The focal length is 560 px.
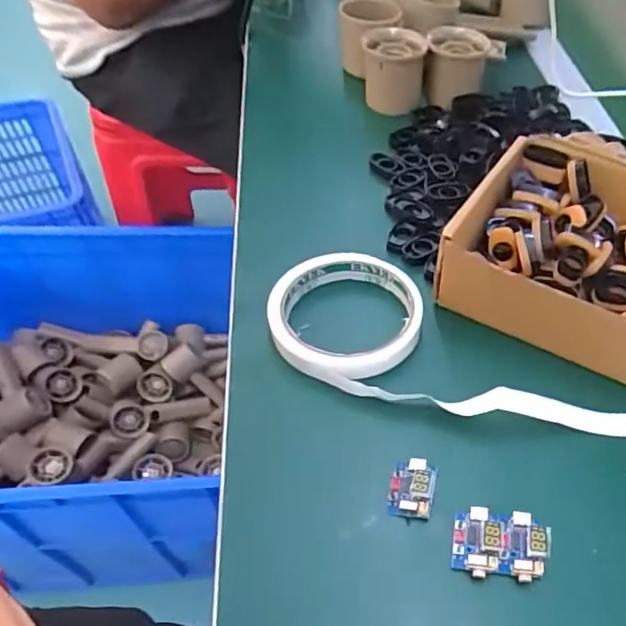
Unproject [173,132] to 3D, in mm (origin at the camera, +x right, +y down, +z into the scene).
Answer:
(-188, -257, 930)

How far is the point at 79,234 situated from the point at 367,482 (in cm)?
85.0

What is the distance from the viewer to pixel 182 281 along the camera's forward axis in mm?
1065

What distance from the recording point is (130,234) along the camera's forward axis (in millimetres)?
1013

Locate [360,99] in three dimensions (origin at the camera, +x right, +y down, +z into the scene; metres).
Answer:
(0.050, -0.192, 0.542)

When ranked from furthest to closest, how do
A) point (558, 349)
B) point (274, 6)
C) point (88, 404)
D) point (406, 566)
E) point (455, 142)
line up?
1. point (88, 404)
2. point (274, 6)
3. point (455, 142)
4. point (558, 349)
5. point (406, 566)

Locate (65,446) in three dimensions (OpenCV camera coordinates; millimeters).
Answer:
(-353, 207, 932)

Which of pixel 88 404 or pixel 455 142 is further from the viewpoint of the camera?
pixel 88 404

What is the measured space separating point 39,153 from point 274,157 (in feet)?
2.883

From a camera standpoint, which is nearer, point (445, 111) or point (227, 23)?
point (445, 111)

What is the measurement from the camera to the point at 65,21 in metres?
0.900

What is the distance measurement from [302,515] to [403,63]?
39.0 cm

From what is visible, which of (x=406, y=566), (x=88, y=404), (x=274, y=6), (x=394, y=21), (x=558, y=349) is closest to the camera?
(x=406, y=566)

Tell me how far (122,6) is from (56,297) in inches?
19.13

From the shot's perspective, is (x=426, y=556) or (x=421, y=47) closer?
(x=426, y=556)

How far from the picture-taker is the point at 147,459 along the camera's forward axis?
0.966 meters

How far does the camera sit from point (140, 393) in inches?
41.04

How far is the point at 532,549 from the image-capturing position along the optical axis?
0.774 ft

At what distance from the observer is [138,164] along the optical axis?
1095 millimetres

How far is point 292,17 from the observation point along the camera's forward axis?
663 mm

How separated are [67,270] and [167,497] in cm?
49.7

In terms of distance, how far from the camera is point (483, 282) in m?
0.324

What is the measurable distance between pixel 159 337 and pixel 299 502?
81.6 cm
